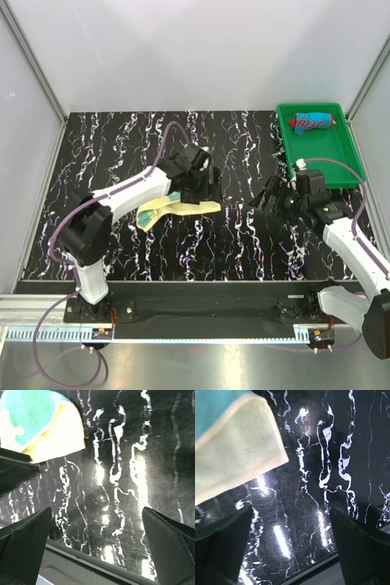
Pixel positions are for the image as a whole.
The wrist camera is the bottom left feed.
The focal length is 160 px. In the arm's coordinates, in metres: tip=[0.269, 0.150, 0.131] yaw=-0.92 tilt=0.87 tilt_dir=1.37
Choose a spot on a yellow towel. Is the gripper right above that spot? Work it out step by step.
Yellow towel: at (44, 426)
Going straight down, the gripper lands at: (146, 486)
Offset right in the image ≈ -0.215 m
Offset up in the image ≈ 0.101 m
Image right, in the arm's axes = (cos(yaw), sin(yaw)) = (cos(-0.92), sin(-0.92)) = (0.606, -0.796)
Image up, in the arm's axes = (-sin(yaw), cos(yaw)) = (0.796, 0.606)
Move = offset right * image right + offset up * image up = -0.215 * (0.606, -0.796) + 0.101 * (0.796, 0.606) = (-0.050, 0.232) m
New position = tip + move = (0.269, 0.150) + (-0.050, 0.232) = (0.219, 0.382) m
Distance to move = sqrt((-0.050)^2 + 0.232^2) = 0.237 m
Lined up (within 0.02 m)? 0.237 >= 0.02, so no
